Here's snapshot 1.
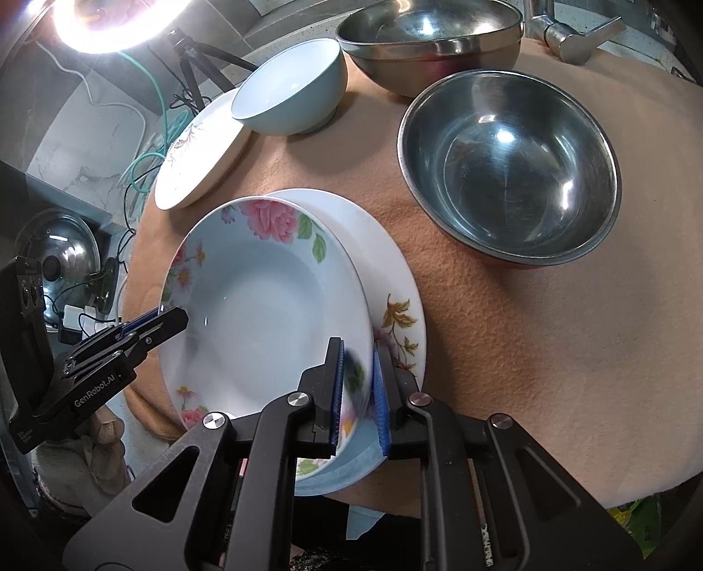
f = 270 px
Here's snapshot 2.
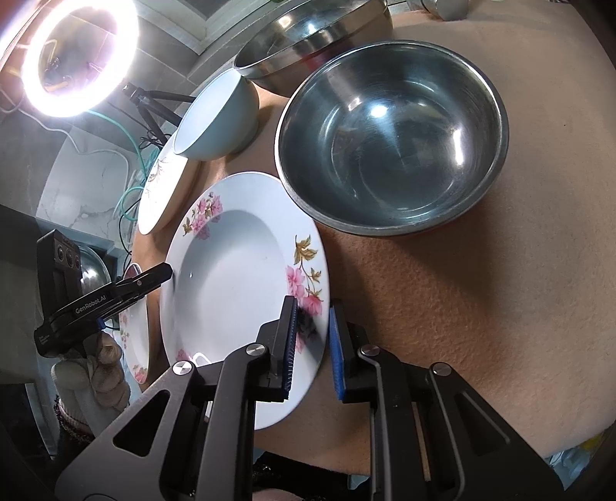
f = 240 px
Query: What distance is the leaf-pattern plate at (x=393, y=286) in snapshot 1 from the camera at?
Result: roughly 13.1 cm
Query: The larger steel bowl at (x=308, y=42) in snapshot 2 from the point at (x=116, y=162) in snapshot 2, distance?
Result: roughly 72.2 cm
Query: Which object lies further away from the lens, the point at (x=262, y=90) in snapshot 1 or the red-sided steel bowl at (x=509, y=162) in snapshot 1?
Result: the point at (x=262, y=90) in snapshot 1
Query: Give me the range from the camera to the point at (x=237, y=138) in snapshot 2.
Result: roughly 20.2 cm
